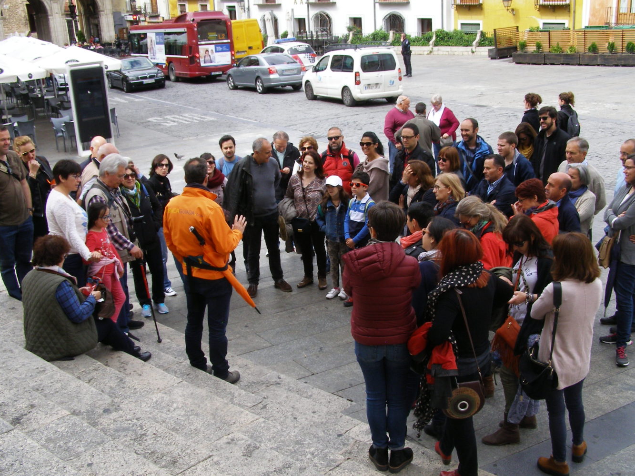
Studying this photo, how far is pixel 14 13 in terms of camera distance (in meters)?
42.6

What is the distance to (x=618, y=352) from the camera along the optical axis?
5.47m

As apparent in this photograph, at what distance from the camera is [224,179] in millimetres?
7680

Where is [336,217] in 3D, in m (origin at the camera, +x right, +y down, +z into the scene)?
(0.20, -0.22, 7.00)

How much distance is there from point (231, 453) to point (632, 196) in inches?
152

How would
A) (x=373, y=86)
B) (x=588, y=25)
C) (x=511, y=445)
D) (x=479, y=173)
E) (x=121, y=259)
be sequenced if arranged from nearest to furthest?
(x=511, y=445), (x=121, y=259), (x=479, y=173), (x=373, y=86), (x=588, y=25)

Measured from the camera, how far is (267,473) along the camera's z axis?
11.8 ft

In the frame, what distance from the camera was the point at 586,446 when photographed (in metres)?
4.34

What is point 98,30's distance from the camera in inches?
2286

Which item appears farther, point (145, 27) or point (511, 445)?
point (145, 27)

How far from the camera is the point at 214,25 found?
29.1 meters

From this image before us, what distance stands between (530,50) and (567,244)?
95.9ft

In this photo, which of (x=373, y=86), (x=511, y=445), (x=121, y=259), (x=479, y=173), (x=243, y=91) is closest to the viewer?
(x=511, y=445)

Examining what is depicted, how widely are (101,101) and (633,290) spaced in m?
13.4

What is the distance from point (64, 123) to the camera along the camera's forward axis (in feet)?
54.2

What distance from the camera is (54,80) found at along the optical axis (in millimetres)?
23666

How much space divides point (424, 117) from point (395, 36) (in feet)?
104

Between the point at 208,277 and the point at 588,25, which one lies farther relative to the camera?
the point at 588,25

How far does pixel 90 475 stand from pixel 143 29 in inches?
1286

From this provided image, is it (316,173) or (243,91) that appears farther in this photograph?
(243,91)

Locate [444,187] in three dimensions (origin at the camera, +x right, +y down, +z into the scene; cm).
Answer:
(110, -44, 570)

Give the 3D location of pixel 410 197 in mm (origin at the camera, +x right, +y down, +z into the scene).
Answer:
(897, -393, 6377)

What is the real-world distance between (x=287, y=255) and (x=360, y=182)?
275 centimetres
